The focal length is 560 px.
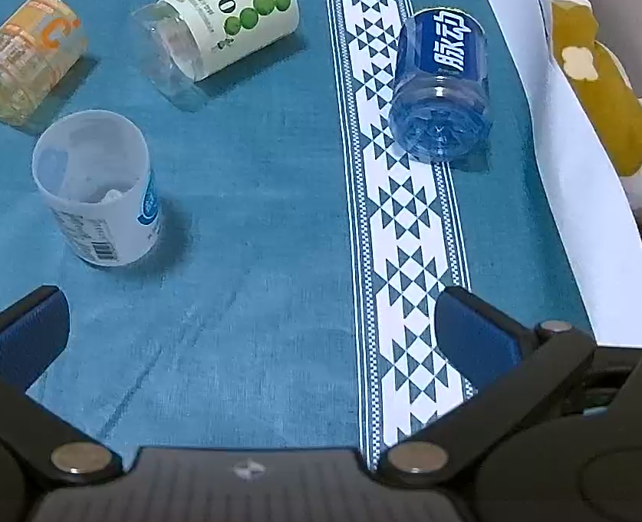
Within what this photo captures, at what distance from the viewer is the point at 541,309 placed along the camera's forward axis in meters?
0.33

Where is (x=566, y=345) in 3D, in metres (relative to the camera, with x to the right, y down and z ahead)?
(0.040, 0.015, 0.088)

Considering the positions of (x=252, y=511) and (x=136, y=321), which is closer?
(x=252, y=511)

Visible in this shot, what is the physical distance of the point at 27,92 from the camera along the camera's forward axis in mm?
327

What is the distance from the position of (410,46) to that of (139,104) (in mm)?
189

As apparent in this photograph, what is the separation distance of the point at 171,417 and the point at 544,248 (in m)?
0.24

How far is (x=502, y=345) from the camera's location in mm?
105

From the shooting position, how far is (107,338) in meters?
0.30

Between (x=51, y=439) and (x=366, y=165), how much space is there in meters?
0.32

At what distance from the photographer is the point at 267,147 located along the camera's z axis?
1.200ft

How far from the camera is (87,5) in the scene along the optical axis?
41.0 centimetres

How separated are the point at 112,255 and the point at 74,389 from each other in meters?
0.08

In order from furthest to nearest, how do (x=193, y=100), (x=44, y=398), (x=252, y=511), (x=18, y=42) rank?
1. (x=193, y=100)
2. (x=18, y=42)
3. (x=44, y=398)
4. (x=252, y=511)

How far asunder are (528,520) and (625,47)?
40.49 inches

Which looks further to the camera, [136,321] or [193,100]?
[193,100]

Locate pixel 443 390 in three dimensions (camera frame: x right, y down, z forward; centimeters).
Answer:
(6.8, 7.3, 30.8)

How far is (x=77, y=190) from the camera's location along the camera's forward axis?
0.938 feet

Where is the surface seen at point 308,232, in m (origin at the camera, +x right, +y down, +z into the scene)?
(-0.007, -0.017, 0.342)

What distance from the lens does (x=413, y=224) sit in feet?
1.15

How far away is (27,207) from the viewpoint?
1.088 feet

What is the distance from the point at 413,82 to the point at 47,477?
0.32 m

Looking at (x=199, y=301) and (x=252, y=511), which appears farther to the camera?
(x=199, y=301)

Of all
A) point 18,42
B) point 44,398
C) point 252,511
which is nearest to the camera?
point 252,511
